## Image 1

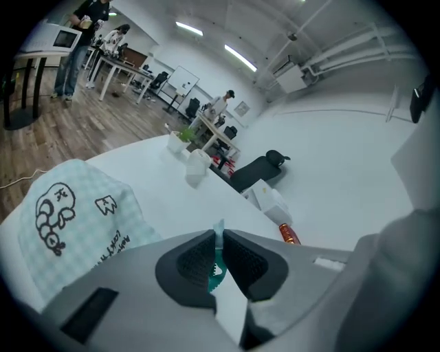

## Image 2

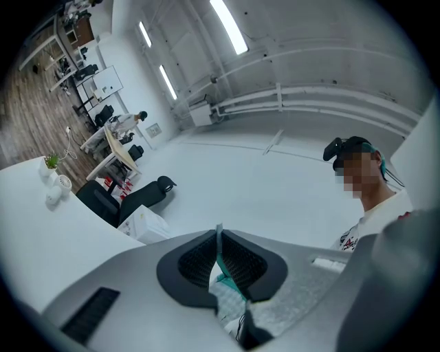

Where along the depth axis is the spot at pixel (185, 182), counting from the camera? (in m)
Its depth is about 1.31 m.

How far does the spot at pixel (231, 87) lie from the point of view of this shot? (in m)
Around 2.16 m.

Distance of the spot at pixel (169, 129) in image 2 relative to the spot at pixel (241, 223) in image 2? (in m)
About 5.05 m apart.

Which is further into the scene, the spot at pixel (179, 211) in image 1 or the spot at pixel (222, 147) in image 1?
The spot at pixel (222, 147) in image 1 is the more distant one.

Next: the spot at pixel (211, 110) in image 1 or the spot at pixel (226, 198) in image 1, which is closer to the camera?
Pretty sure it's the spot at pixel (226, 198) in image 1.

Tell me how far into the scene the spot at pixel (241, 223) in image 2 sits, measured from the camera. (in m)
Close to 0.69 m.

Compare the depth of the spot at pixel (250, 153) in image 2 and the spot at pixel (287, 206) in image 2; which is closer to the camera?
The spot at pixel (287, 206) in image 2 is nearer.

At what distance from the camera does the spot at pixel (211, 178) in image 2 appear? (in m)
The spot at pixel (211, 178) in image 2 sits about 1.18 m away.

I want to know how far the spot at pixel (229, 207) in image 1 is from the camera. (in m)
It's about 0.32 m away.

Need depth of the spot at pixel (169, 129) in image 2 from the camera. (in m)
Estimated at 4.29 m.

